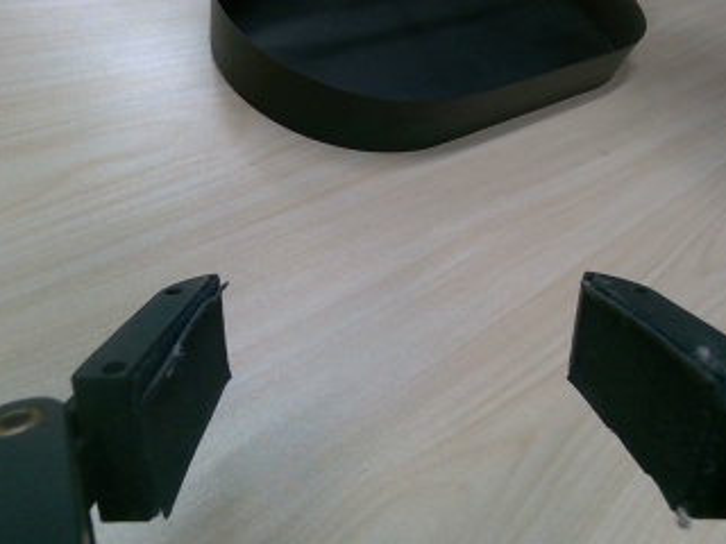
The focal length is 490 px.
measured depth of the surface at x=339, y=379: 6.4 in
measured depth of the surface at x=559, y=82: 10.8 in
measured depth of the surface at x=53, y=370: 5.6 in
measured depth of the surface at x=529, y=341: 7.5 in
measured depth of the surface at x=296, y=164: 8.4 in
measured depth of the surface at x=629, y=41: 13.0 in
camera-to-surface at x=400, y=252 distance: 7.8 in
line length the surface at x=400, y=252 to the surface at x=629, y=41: 10.0 in
